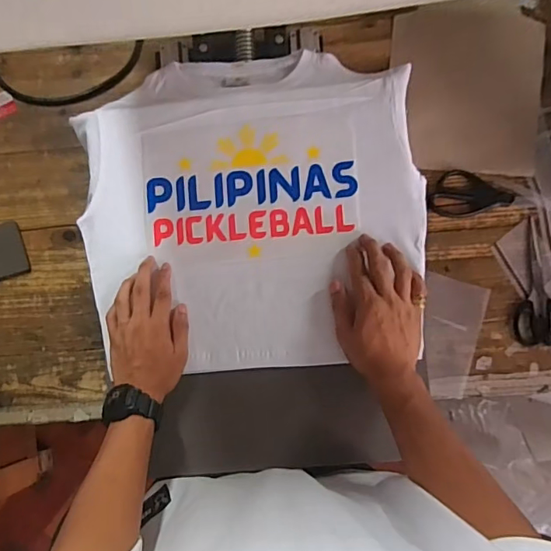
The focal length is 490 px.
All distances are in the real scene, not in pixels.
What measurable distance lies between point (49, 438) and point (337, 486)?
113.0 centimetres

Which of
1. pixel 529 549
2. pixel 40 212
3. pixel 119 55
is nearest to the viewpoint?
pixel 529 549

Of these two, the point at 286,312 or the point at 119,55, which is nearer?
the point at 286,312

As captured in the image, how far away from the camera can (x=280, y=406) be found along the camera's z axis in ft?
1.86

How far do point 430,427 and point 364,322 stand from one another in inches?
5.23

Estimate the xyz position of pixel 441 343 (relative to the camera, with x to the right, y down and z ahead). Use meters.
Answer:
(0.232, 0.106, 0.735)

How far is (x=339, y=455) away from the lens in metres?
0.55

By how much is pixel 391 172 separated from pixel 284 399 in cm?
29.9

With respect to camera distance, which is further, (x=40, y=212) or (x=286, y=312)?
(x=40, y=212)

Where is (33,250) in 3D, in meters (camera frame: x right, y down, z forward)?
(-0.365, -0.036, 0.703)

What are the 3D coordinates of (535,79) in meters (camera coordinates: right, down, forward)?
(0.361, -0.266, 0.827)

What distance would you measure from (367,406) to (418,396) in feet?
0.22

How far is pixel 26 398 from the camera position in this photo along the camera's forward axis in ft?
2.17

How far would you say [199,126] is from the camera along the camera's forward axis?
24.91 inches

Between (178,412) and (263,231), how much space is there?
0.24 meters

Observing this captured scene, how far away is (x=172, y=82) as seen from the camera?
2.188ft

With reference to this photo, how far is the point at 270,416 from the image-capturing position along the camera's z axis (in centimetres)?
56.5

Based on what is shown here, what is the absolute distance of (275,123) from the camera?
2.082 ft

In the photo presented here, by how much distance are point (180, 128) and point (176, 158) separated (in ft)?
0.13

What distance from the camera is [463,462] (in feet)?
1.48

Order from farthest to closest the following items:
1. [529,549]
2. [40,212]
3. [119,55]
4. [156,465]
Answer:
1. [119,55]
2. [40,212]
3. [156,465]
4. [529,549]

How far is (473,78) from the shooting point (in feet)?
2.71

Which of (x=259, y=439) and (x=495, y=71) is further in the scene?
(x=495, y=71)
